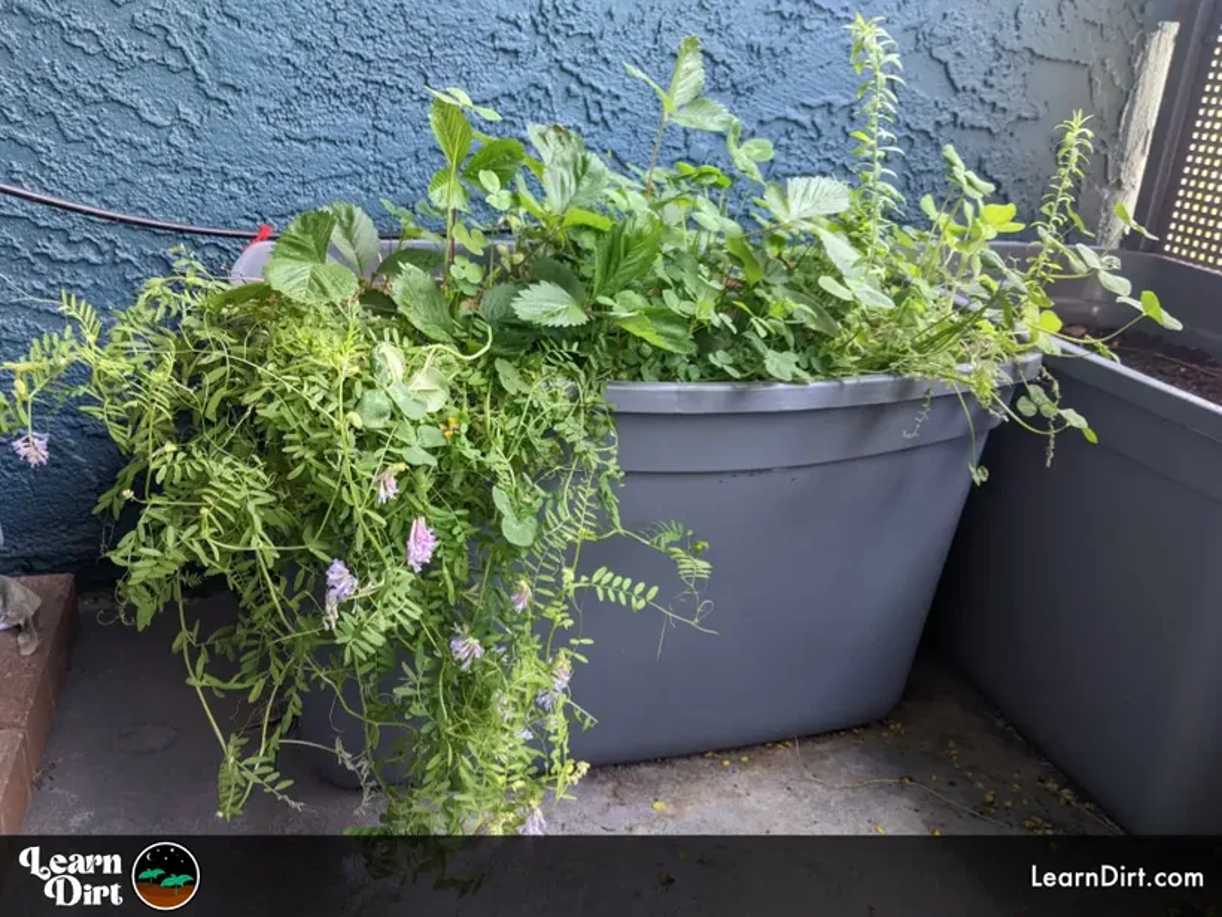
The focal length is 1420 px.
> how wide the gray plastic planter tub at (772, 556) is (m)?
0.79 m
> Can you estimate how long the purple flower at (337, 591) is (m)?
0.05 m
> What does the green leaf at (309, 263) measure across (m)?
0.07 m
> Tell me the distance from the camera to the gray plastic planter tub at (772, 556). In m, please.
1.36 m
> which one is more distant the purple flower at (337, 591) or the planter rim at (789, 394)
the planter rim
